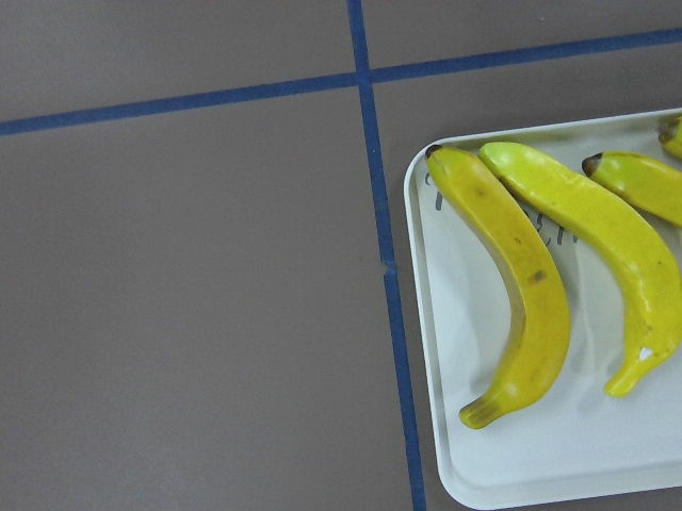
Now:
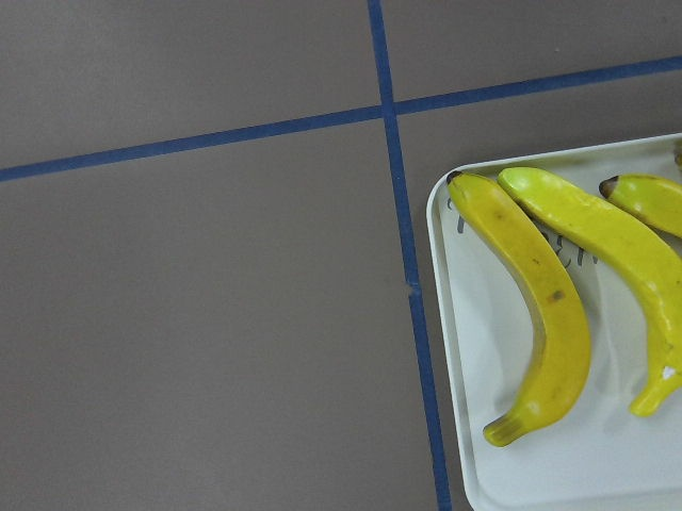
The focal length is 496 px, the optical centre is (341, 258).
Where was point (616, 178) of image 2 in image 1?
[600, 155]
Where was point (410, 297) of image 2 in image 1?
[385, 276]
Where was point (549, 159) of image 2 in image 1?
[532, 133]
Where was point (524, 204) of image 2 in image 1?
[506, 181]
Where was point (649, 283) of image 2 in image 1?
[630, 264]
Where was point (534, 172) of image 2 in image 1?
[517, 148]
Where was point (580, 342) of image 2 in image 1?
[559, 323]
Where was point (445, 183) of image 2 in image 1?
[424, 157]
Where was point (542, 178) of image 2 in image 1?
[526, 154]
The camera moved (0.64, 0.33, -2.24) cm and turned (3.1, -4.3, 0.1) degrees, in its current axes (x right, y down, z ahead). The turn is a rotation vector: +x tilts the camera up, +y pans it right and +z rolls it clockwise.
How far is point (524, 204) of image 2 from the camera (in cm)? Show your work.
In image 1: (506, 181)
Lens distortion: small
With the camera's turn undone = (506, 181) rotated by (-3.1, 4.3, -0.1) degrees = (547, 206)
Parallax in x = 547 - 524 = 23 px
Pixels from centre = 547 - 341 = 206 px
Depth = (focal length * move right - pixels from centre * move ahead) / parallax = (496 * 0.64 - 206 * (-2.24)) / 23 = (317.44 - (-461.44)) / 23 = 778.88 / 23 = 33.9 cm
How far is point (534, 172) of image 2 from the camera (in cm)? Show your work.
In image 1: (517, 148)
Lens distortion: small
With the camera's turn undone = (517, 148) rotated by (-3.1, 4.3, -0.1) degrees = (558, 173)
Parallax in x = 558 - 534 = 24 px
Pixels from centre = 558 - 341 = 217 px
Depth = (focal length * move right - pixels from centre * move ahead) / parallax = (496 * 0.64 - 217 * (-2.24)) / 24 = (317.44 - (-486.08)) / 24 = 803.52 / 24 = 33.5 cm
